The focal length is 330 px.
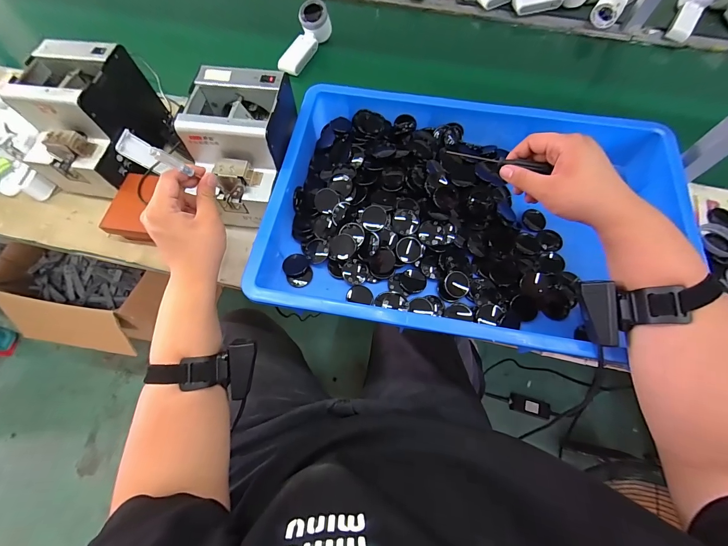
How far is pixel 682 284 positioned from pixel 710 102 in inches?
34.08

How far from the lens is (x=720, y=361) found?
272 mm

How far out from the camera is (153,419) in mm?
348

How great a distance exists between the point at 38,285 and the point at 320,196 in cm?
93.4

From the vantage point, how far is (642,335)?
33.7cm

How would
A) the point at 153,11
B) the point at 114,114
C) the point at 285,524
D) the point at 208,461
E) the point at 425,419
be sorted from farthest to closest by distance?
the point at 153,11, the point at 114,114, the point at 425,419, the point at 208,461, the point at 285,524

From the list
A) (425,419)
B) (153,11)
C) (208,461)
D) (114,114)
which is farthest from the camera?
(153,11)

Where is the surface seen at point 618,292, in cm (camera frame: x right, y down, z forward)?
(27.1, 2.1, 34.9)

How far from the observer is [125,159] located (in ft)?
1.703

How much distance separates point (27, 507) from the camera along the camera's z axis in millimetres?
963

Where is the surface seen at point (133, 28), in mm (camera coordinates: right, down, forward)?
(-891, -943, 1264)

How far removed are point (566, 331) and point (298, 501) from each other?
390mm

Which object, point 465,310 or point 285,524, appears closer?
point 285,524

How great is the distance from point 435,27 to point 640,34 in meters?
0.466

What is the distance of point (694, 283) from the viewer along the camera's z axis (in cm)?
30.7

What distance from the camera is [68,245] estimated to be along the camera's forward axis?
0.523 m

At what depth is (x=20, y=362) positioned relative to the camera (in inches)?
45.17

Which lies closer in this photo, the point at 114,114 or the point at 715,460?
the point at 715,460

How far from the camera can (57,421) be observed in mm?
1048

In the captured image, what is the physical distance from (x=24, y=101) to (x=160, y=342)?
1.351 ft

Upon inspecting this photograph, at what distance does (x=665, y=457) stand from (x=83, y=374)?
1.471 meters

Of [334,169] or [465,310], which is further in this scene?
[334,169]

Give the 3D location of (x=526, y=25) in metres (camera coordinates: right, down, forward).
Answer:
(0.392, -0.596, 0.789)
